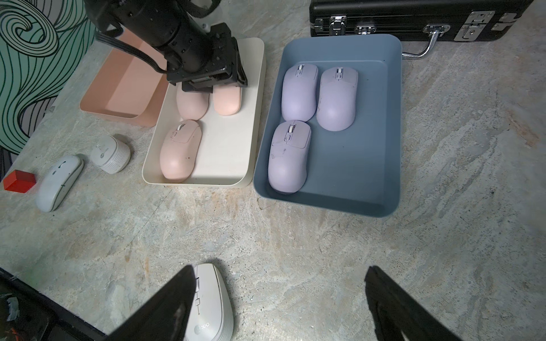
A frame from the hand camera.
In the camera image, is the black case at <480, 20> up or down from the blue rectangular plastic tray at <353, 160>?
up
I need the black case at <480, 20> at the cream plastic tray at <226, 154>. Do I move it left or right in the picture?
left
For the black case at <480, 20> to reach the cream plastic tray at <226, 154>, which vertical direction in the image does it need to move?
down
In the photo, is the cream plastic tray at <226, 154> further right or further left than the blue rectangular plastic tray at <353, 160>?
left
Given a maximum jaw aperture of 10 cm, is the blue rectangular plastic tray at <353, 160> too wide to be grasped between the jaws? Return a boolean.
true
